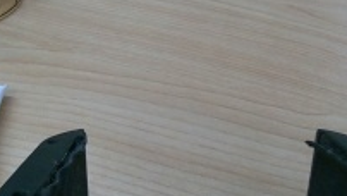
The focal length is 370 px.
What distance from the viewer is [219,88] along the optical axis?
0.214 metres

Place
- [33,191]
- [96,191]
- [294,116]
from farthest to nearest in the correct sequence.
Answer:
1. [294,116]
2. [96,191]
3. [33,191]

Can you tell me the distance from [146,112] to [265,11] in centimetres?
12.1

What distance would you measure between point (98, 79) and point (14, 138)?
0.189 feet

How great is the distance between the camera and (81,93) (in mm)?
212

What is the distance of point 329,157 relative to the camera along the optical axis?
0.091 metres

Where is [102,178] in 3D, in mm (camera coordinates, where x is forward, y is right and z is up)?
(174, -34, -38)

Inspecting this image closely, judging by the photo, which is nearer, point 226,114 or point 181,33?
point 226,114

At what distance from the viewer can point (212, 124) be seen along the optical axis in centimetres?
19.6

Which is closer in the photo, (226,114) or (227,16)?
(226,114)

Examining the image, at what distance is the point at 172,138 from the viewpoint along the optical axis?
190 millimetres

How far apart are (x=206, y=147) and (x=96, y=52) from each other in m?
0.098

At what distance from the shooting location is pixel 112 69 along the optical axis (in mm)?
226

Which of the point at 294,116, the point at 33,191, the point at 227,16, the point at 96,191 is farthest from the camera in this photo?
the point at 227,16

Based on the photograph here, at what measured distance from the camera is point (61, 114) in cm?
20.2

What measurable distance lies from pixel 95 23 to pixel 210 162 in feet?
0.438

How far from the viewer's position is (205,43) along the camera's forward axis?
0.242 meters

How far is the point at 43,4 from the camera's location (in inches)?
10.81

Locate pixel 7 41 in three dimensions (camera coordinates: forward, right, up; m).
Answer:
(0.245, -0.109, 0.036)

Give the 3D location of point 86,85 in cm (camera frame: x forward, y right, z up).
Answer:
(21.7, -5.0, 0.7)

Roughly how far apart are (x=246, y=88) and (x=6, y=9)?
0.175 m

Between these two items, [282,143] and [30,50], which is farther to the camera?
[30,50]

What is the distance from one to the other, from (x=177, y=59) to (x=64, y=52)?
72 millimetres
